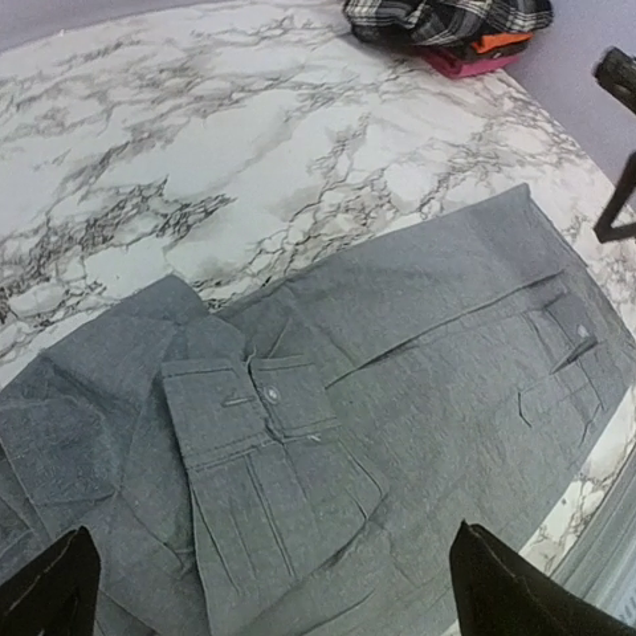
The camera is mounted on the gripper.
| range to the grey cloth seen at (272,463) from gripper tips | 15.4 centimeters |
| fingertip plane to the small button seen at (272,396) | 16.0 centimeters |
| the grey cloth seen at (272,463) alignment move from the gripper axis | left: 0.1 centimeters and down: 8.5 centimeters |
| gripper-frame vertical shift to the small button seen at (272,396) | down: 6.0 centimeters |
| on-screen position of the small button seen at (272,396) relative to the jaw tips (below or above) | above |
